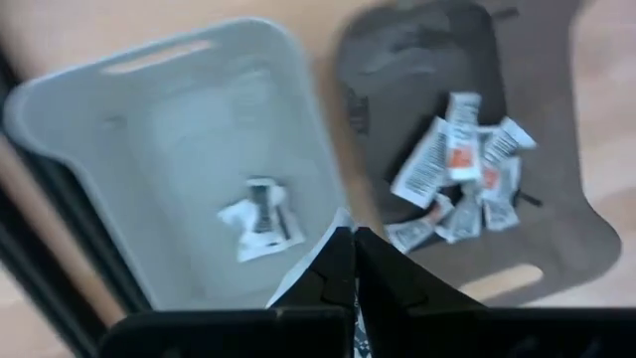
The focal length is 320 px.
> How much farther from the viewer is point (618, 284) than point (84, 197)? A rough figure will do. Spell it out.
Three inches.
> I want to know how far point (239, 82) is from the camera. A rough figure will do. Spell it out.
Nine inches.
> What's the depth to point (141, 140)? A rough figure will do. Spell it out.
Nine inches.
> How far back from the lens is point (324, 162)? A rough figure will do. Spell it out.
Ten inches.
> I'd like the distance from the camera to point (212, 89). A rough figure will do. Spell it out.
Nine inches.
